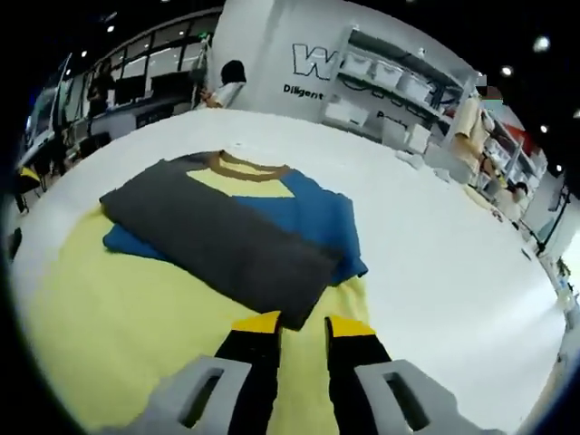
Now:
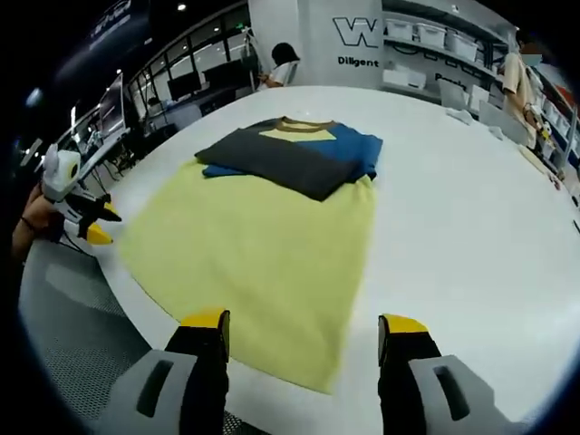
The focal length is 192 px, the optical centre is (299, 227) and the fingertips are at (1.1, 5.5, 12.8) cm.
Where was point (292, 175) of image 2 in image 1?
[236, 273]
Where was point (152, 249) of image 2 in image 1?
out of view
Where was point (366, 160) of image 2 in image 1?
[351, 247]
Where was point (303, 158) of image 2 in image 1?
[248, 231]
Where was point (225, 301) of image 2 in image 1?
out of view
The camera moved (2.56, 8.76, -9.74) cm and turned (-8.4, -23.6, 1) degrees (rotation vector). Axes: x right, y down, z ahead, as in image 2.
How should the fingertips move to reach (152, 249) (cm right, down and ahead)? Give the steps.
Match in image 1: out of view, so can't triangulate
Depth ≈ 20.1 cm
Right of the camera ≈ -19.8 cm
Down from the camera ≈ 3.0 cm
From the fingertips = (right, down, depth) - fingertips = (-19.8, 3.0, 20.1) - (1.1, 5.5, 12.8) = (-20.9, -2.5, 7.3) cm
Between the fingers? no
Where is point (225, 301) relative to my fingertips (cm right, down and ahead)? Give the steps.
Match in image 1: out of view, so can't triangulate
Depth ≈ 15.3 cm
Right of the camera ≈ -6.7 cm
Down from the camera ≈ 6.6 cm
From the fingertips = (right, down, depth) - fingertips = (-6.7, 6.6, 15.3) - (1.1, 5.5, 12.8) = (-7.8, 1.1, 2.5) cm
Between the fingers? no
